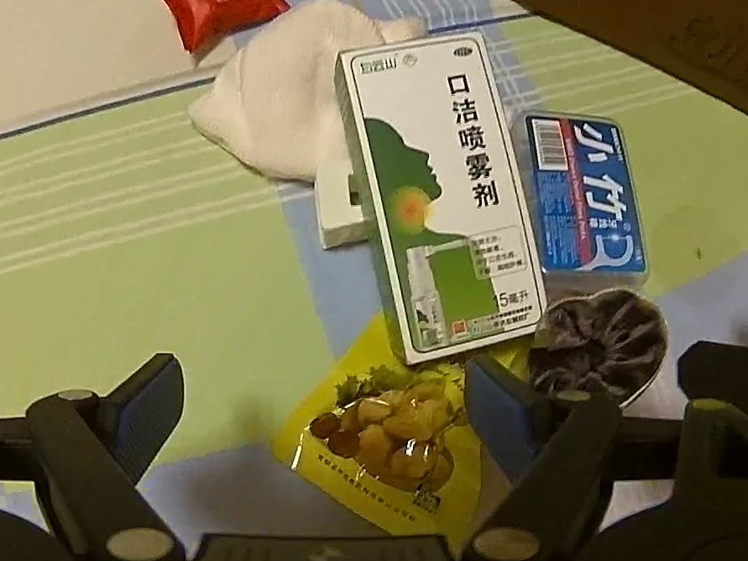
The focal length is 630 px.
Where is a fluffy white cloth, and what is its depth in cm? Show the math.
Position in the image: (268, 107)
Edges: (244, 163), (353, 8)
Span in the image = sqrt((353 - 244)**2 + (163 - 8)**2) = 189 px
Actual span ~ 8.1 cm
Depth = focal length * actual span / span in the image = 630 * 8.1 / 189 = 27.0 cm
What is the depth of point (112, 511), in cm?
6.6
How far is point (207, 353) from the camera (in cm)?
24.3
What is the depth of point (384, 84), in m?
0.219
